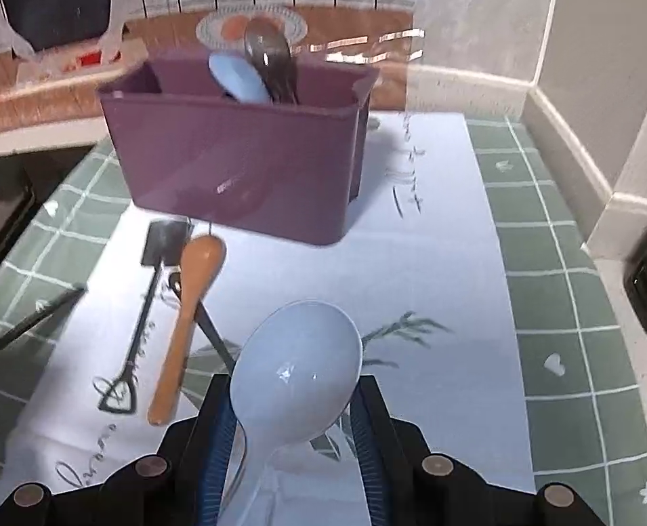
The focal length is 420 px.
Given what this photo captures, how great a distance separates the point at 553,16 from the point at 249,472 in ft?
1.576

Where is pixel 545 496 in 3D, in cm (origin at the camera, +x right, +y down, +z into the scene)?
(4.3, 4.4, 6.2)

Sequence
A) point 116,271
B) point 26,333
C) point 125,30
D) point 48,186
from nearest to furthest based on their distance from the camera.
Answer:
point 26,333
point 116,271
point 48,186
point 125,30

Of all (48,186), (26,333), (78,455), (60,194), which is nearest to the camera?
(78,455)

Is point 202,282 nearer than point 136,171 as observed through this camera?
Yes

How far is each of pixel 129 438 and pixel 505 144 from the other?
1.302ft

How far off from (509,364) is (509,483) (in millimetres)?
75

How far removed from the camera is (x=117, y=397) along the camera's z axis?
0.694 feet

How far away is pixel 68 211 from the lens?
1.008 feet

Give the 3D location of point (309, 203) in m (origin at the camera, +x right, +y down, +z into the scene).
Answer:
(-0.009, -0.039, 0.270)

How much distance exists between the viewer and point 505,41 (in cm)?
36.9

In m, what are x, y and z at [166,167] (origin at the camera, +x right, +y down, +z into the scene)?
(-0.111, -0.070, 0.278)

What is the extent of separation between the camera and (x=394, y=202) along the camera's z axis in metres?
0.330

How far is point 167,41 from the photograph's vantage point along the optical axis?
390mm

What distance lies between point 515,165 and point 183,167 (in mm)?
287

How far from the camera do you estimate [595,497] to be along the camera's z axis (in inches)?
6.54

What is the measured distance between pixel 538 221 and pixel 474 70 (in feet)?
0.657

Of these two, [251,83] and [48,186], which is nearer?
[251,83]

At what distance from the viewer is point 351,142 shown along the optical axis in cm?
23.8

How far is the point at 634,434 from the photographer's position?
0.182 metres

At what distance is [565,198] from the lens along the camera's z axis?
32.1 centimetres

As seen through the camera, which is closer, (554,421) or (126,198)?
(554,421)

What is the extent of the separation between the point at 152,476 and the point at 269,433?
5.9cm
